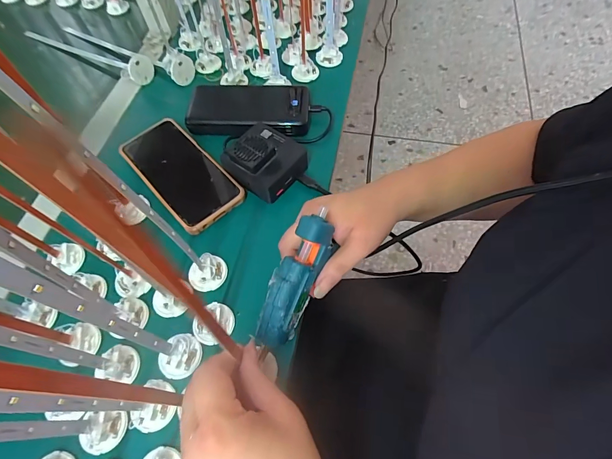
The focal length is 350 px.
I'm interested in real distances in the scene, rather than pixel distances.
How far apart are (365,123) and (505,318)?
133.2 cm

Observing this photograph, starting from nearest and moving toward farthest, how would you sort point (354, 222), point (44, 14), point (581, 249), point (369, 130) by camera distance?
1. point (581, 249)
2. point (354, 222)
3. point (44, 14)
4. point (369, 130)

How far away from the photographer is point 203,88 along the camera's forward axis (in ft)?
1.538

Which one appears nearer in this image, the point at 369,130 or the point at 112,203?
the point at 112,203

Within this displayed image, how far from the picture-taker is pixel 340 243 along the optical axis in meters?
0.316

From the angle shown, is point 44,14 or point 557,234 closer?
point 557,234

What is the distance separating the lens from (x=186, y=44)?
1.763ft

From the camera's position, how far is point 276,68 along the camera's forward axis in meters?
0.464

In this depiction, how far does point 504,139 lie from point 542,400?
0.282 metres

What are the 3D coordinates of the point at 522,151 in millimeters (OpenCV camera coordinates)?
(213, -77, 342)

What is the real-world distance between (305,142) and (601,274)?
0.335 m

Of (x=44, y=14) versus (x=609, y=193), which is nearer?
(x=609, y=193)

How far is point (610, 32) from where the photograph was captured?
1.624 m

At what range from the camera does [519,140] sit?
0.353 m

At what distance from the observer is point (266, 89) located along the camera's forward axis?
1.529 ft

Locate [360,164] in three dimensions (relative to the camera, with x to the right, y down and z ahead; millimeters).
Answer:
(212, -253, 1341)

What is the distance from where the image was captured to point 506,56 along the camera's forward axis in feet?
5.207

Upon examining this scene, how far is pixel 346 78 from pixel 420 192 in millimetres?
249

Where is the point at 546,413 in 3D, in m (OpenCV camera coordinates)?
(0.106, 0.081, 0.153)

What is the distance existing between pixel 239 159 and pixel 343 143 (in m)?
1.074

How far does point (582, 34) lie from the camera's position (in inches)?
64.11

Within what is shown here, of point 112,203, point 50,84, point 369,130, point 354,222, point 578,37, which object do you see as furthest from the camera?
point 578,37

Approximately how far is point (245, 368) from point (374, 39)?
182.3 centimetres
